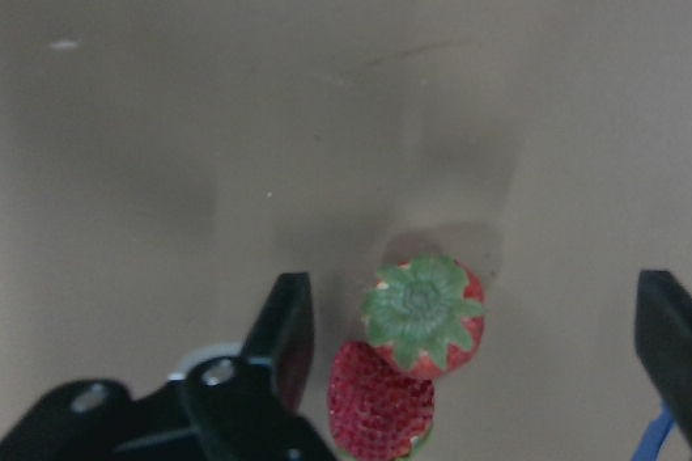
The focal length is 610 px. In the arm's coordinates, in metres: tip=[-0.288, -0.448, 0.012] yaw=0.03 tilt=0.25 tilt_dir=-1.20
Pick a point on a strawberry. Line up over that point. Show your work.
Strawberry: pixel (423, 309)
Going straight down, the gripper lands at: (473, 293)
Gap right in the picture: about -0.013 m
Gap up in the picture: about 0.001 m
Picture right, in the arm's axes = (cos(yaw), sin(yaw)) = (cos(0.03), sin(0.03)) = (1.000, 0.030)
Picture up, in the arm's axes = (-sin(yaw), cos(yaw)) = (-0.030, 1.000)
Move = gap right * picture right + gap up * picture up = -0.013 * (1.000, 0.030) + 0.001 * (-0.030, 1.000) = (-0.013, 0.001) m
Target = tip + move = (-0.288, -0.448) + (-0.013, 0.001) = (-0.301, -0.447) m
Distance to move = sqrt((-0.013)^2 + 0.001^2) = 0.013 m
Lined up before the move (within 0.02 m)? 0.013 < 0.02, so yes
